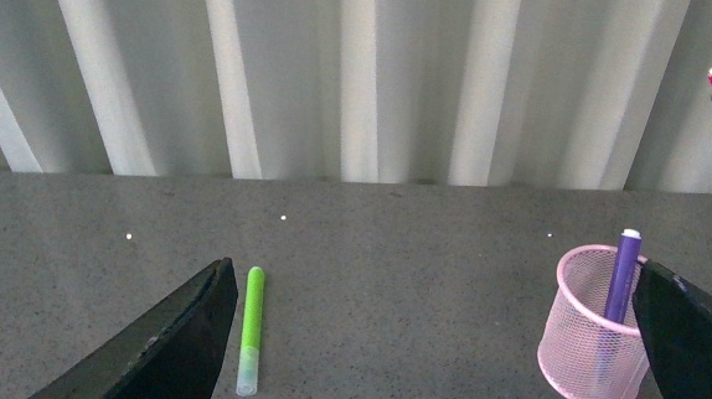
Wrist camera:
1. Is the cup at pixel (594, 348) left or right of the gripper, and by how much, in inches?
5.5 inches right
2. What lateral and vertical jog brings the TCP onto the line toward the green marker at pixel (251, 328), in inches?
4.9 inches left and 10.1 inches down
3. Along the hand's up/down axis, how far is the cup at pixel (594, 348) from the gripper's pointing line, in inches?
8.4 inches down
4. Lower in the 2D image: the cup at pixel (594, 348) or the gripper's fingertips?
the cup at pixel (594, 348)
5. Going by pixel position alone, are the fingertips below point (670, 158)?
yes
